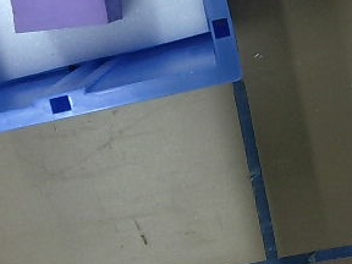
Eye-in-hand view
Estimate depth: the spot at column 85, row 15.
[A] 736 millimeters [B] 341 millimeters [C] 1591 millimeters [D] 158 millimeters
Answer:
B
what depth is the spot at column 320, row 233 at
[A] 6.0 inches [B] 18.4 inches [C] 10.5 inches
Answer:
B
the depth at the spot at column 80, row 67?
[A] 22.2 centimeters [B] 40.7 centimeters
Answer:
B
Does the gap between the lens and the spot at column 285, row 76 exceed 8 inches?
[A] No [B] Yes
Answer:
B
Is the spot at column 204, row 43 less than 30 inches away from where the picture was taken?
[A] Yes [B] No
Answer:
A
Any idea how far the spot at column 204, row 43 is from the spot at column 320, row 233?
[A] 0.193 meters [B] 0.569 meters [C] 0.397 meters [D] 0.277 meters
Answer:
A
